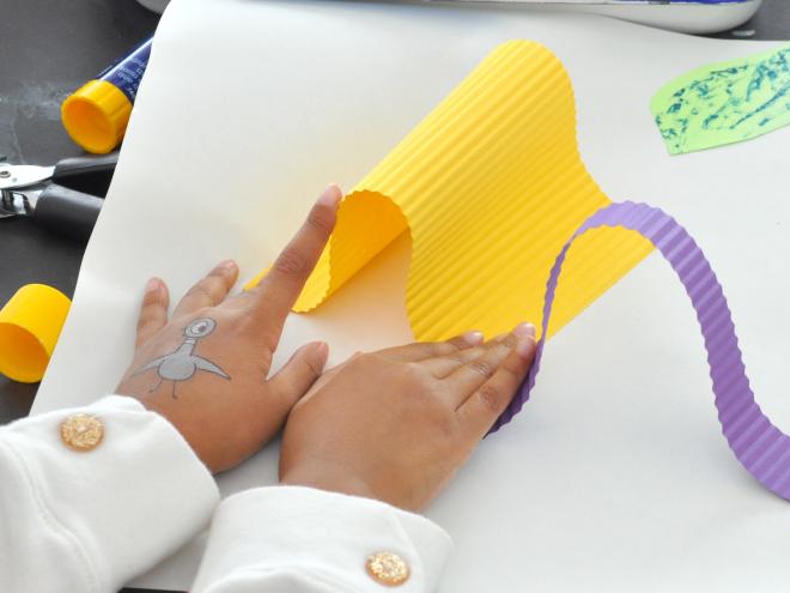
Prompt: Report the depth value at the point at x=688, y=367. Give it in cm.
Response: 88.6

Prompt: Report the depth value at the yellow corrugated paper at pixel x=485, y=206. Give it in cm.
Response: 94.3

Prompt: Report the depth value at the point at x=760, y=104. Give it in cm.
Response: 102.0

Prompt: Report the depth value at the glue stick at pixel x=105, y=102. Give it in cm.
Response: 99.6

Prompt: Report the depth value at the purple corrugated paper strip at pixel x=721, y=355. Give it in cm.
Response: 85.3

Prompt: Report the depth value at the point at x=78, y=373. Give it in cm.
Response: 85.7

